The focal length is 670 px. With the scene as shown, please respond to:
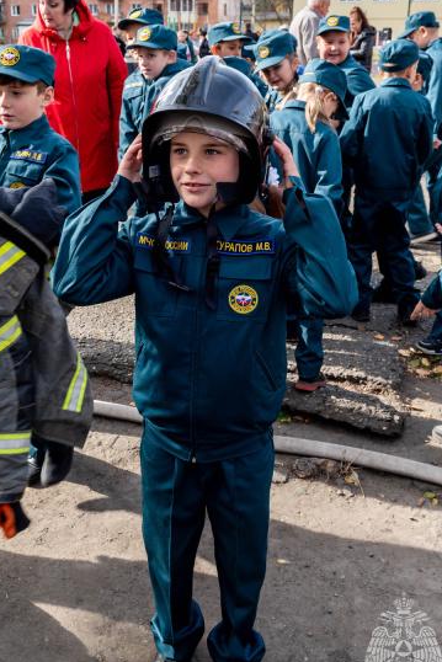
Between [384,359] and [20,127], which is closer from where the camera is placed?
[20,127]

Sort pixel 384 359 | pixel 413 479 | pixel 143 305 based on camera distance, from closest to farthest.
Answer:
pixel 143 305, pixel 413 479, pixel 384 359

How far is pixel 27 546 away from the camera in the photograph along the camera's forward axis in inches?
125

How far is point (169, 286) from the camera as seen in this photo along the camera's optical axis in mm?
2045

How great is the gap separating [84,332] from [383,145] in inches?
107

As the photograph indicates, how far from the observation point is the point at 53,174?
10.2 ft

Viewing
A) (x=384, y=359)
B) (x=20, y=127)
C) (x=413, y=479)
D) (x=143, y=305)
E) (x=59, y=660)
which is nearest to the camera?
(x=143, y=305)

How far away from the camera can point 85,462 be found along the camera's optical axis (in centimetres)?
378

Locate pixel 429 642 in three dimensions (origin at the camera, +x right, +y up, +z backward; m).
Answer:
(0.79, -1.19, -2.74)

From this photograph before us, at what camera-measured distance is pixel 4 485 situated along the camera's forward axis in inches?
76.1

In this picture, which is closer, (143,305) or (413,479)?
(143,305)

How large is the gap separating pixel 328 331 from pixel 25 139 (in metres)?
2.99

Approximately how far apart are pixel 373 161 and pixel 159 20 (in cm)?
217

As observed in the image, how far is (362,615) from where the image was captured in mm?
2851

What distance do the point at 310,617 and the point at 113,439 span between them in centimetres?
159

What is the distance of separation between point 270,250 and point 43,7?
2.89 meters

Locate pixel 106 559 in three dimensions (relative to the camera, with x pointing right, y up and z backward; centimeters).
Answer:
(-52, -103, -311)

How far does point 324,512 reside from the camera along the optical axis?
3.46m

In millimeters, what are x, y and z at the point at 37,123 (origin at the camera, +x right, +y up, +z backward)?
(-897, 1014, -3156)

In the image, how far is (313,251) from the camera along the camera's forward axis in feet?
6.31

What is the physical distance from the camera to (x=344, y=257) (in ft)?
6.46

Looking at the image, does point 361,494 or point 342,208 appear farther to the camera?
point 342,208

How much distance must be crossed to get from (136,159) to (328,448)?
2.27 meters
